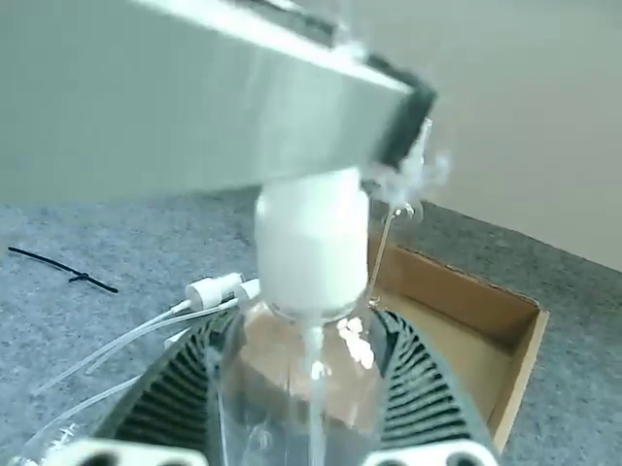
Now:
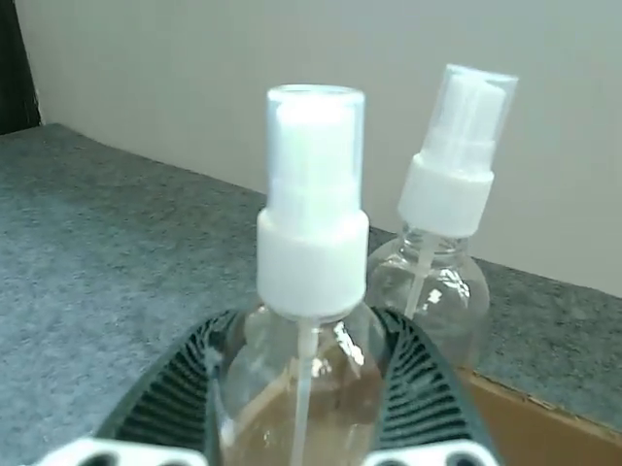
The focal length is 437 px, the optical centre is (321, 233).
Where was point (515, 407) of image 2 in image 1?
[438, 270]
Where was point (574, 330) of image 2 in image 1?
[495, 252]
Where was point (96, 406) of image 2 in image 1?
[226, 266]
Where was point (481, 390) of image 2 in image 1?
[424, 263]
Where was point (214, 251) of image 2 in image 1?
hidden
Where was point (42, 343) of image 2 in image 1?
[187, 236]
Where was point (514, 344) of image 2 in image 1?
[456, 256]
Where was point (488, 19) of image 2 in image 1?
[461, 55]
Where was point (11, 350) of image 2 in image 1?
[171, 239]
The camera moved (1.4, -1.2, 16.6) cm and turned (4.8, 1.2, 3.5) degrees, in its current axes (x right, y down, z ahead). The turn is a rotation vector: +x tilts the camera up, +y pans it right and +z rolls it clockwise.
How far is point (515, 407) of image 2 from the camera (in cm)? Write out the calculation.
In image 1: (438, 270)
Lens distortion: small
With the camera's turn undone = (438, 270) rotated by (-4.8, -1.2, -3.5) degrees = (433, 300)
Disparity in y = 300 - 407 = -107 px
Pixels from centre = 300 - 233 = 67 px
Depth = (focal length × move down - pixels from centre × move ahead) / disparity = (437 × (-1.2) - 67 × 16.6) / (-107) = (-524.4 - 1112.2) / (-107) = -1636.6 / (-107) = 15.3 cm
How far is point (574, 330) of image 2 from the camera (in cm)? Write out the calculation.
In image 1: (495, 252)
Lens distortion: small
With the camera's turn undone = (495, 252) rotated by (-4.8, -1.2, -3.5) degrees = (487, 278)
Disparity in x = 487 - 574 = -87 px
Pixels from centre = 487 - 321 = 166 px
Depth = (focal length × move right - pixels from centre × move ahead) / disparity = (437 × 1.4 - 166 × 16.6) / (-87) = (611.8 - 2755.6) / (-87) = -2143.8 / (-87) = 24.6 cm
